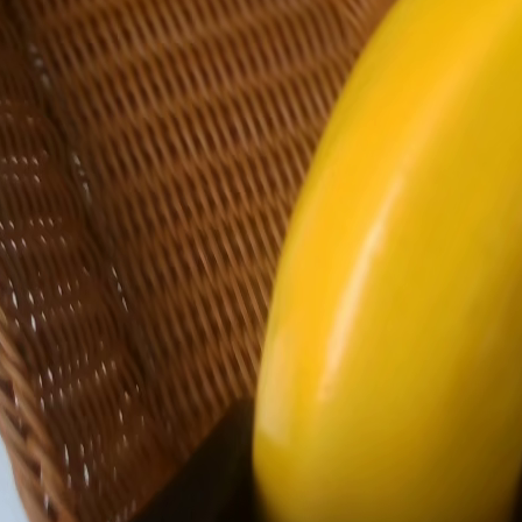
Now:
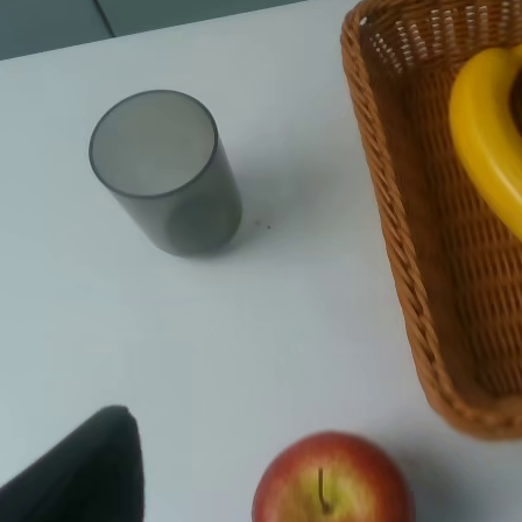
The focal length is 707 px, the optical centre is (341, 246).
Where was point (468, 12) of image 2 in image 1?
out of view
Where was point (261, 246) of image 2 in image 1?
out of view
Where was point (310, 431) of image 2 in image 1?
out of view
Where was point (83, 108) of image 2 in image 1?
out of view
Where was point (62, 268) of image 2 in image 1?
out of view
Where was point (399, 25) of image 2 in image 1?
out of view
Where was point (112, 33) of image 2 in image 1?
out of view
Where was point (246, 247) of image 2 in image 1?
out of view
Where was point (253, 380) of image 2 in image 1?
out of view
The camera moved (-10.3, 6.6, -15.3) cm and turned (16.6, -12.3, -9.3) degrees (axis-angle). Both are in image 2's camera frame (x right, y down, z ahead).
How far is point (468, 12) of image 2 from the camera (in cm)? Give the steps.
Same point in image 1: out of view, so can't triangulate
Depth by eye ≈ 50.3 cm
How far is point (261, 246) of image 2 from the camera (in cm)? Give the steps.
Same point in image 1: out of view, so can't triangulate
Depth by eye ≈ 48.0 cm
